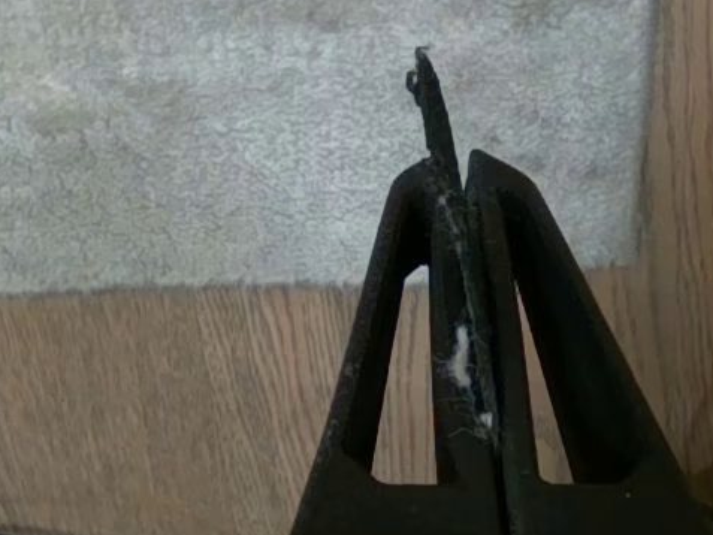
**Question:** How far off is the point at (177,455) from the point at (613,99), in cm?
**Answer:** around 31.1 cm

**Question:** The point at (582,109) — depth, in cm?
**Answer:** around 44.3 cm

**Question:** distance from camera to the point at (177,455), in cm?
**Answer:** around 55.9 cm

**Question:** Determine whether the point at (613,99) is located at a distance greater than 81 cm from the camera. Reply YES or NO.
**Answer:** NO

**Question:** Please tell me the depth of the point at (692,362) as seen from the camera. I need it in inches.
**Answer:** around 20.5 in

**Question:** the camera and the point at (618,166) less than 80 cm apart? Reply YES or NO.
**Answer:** YES

